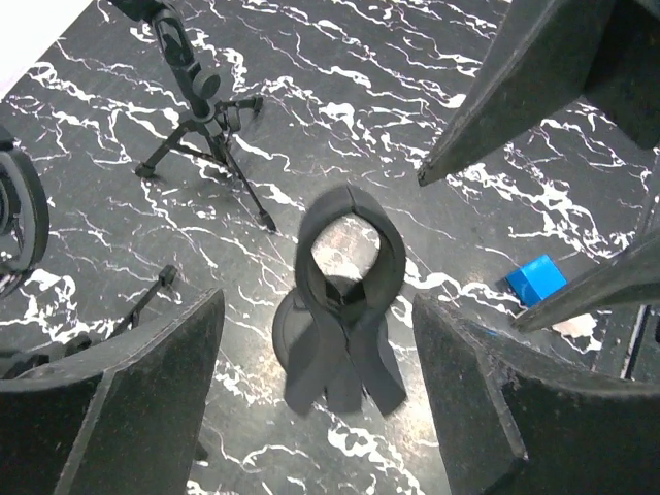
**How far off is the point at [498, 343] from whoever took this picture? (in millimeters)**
95

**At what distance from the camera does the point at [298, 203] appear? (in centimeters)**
43.2

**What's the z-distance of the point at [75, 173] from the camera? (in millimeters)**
436

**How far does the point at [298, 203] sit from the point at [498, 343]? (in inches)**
13.8

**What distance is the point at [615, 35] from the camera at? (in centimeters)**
14.0

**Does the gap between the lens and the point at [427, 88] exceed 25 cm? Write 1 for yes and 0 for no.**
1

